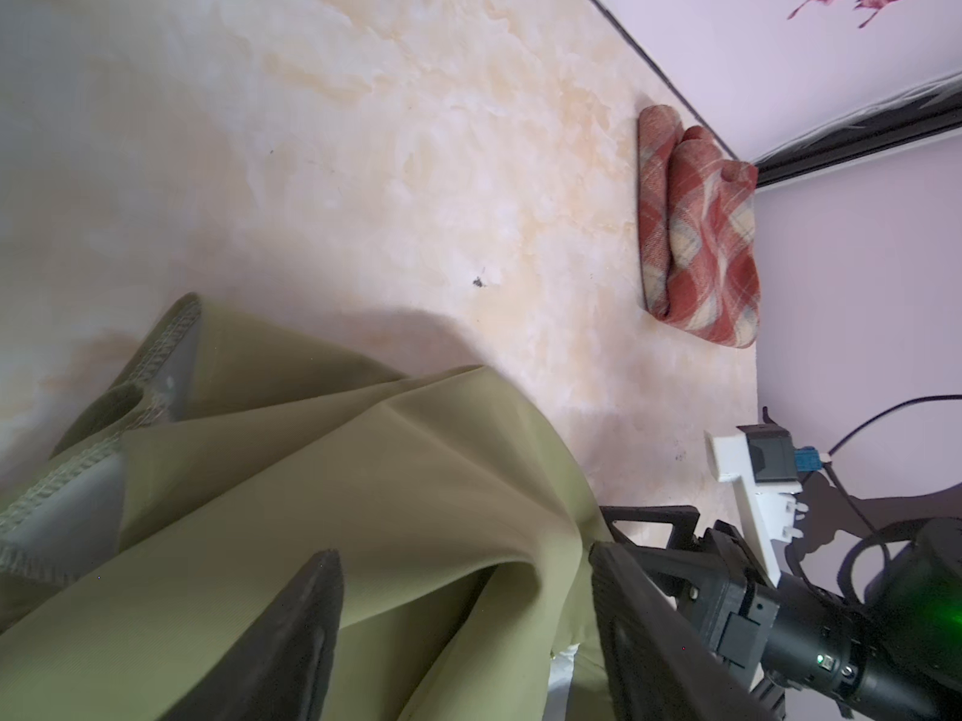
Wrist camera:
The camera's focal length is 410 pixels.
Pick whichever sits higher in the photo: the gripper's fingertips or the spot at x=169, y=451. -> the spot at x=169, y=451
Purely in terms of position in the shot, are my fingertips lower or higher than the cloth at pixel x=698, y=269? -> lower
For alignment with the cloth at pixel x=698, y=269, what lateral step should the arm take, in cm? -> 23.4 cm to the right
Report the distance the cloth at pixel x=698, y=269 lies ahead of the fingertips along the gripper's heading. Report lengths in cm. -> about 32.5 cm
